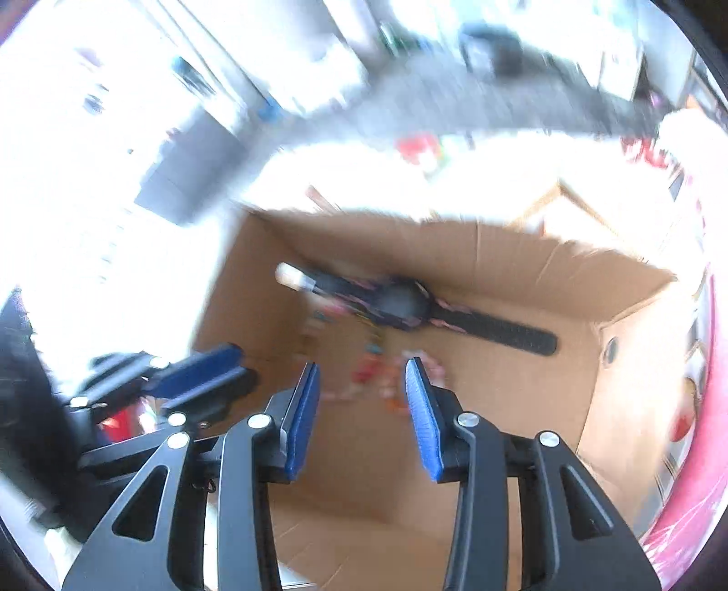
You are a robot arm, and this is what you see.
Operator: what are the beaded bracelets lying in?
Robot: an open cardboard box
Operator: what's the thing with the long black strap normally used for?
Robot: it looks like a wristwatch, so it's for telling the time.
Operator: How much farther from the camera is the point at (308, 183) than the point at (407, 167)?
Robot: 2.4 in.
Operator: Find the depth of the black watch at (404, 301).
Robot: 8.5 in.
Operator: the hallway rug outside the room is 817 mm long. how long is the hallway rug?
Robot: the hallway rug is 817 mm long.
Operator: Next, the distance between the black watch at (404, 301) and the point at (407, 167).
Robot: 5.4 in.
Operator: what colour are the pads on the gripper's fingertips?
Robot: they're blue.
